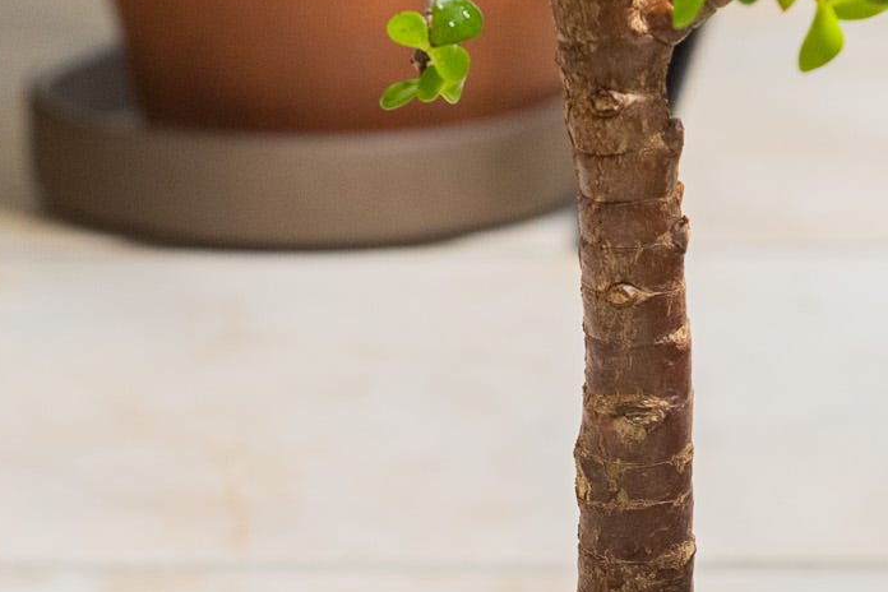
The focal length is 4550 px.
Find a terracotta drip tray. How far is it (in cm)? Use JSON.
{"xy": [283, 172], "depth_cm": 157.7}
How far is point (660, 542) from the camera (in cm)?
89.0
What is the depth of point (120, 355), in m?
1.467
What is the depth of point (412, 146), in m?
1.582
